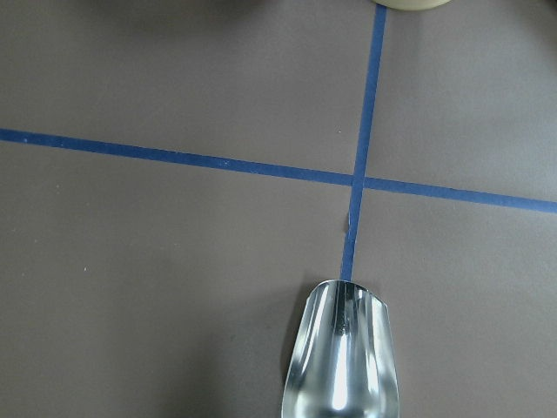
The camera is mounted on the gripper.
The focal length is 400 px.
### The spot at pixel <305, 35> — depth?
35.6 cm

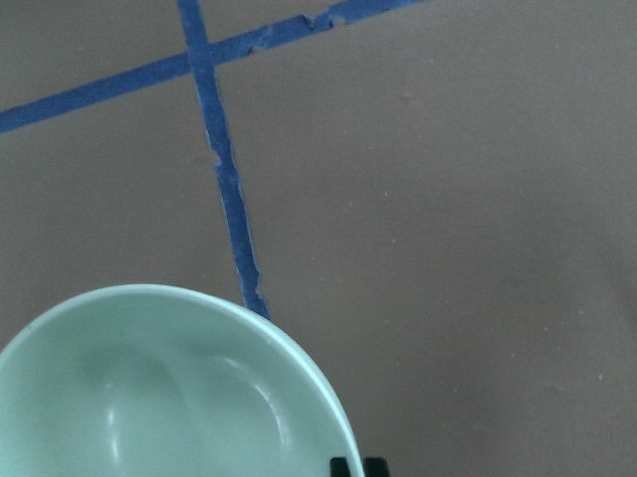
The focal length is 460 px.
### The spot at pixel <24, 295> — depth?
21.1 cm

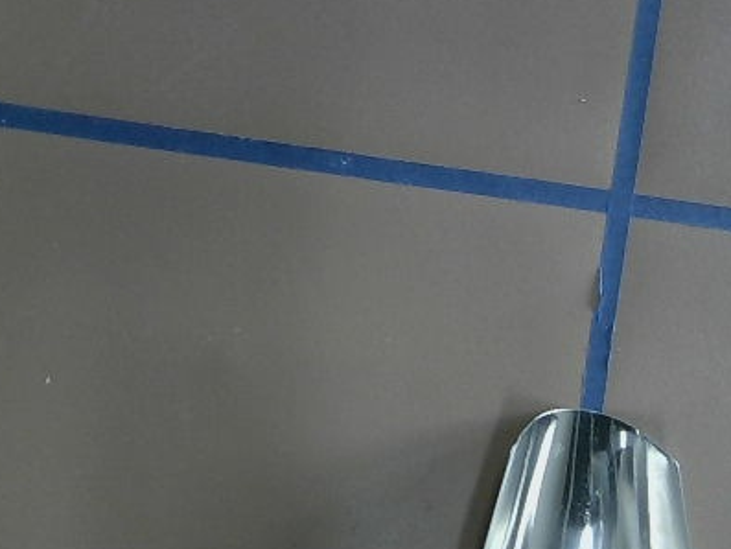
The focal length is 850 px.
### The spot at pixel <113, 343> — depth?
36.4 cm

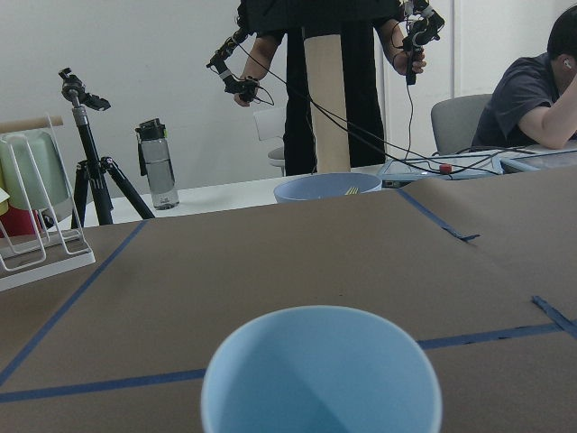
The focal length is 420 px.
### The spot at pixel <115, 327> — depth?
35.8 cm

